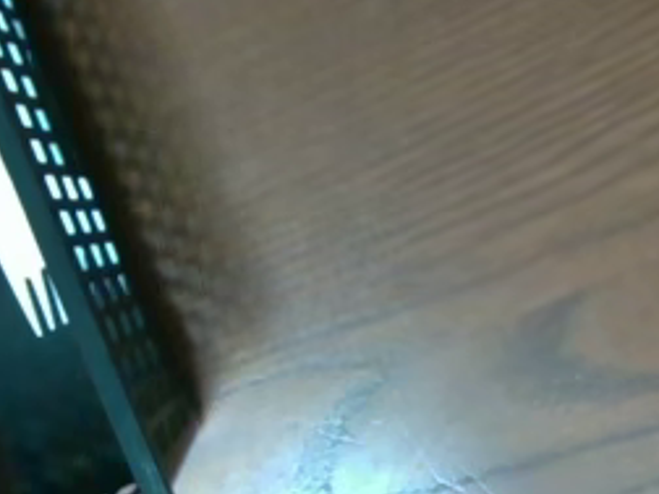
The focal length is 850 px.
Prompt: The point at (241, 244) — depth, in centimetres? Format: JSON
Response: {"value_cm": 32.4}

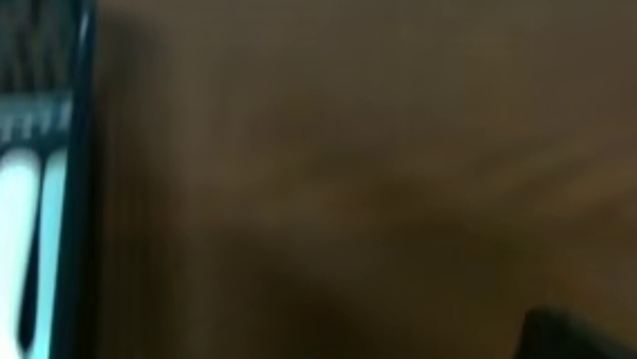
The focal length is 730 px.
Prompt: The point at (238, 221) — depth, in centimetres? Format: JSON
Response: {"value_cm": 36.2}

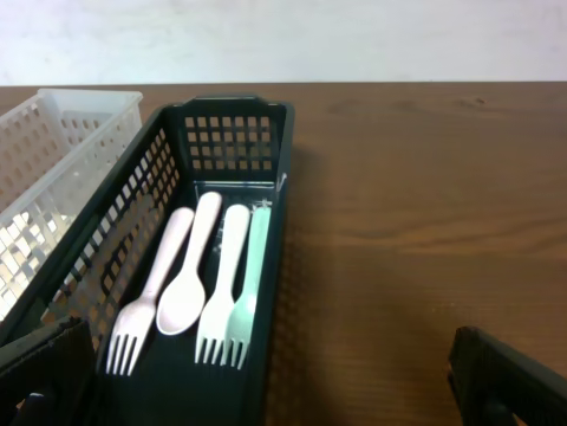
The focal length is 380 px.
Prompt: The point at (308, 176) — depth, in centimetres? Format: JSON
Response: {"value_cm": 40.2}

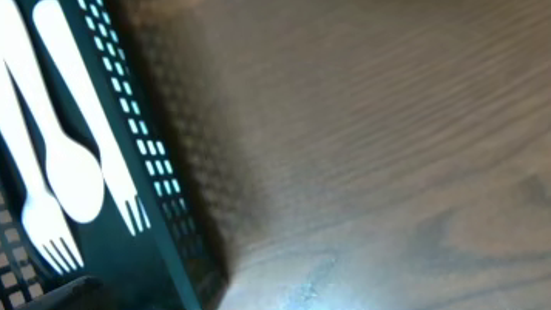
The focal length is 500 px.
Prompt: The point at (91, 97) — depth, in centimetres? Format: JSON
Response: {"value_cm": 33.2}

